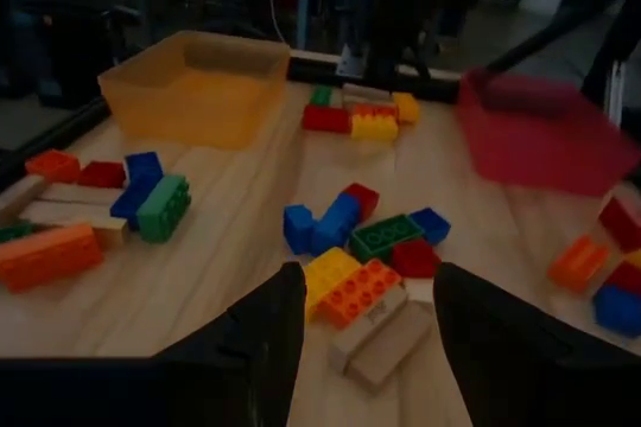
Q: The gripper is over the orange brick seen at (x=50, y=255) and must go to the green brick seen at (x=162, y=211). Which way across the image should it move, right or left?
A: right
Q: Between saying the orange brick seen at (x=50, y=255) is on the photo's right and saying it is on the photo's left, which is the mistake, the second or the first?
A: the first
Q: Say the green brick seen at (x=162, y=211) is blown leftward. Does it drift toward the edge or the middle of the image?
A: the edge
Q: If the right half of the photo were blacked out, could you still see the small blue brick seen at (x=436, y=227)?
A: no
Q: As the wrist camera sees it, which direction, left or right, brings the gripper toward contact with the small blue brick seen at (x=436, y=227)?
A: right
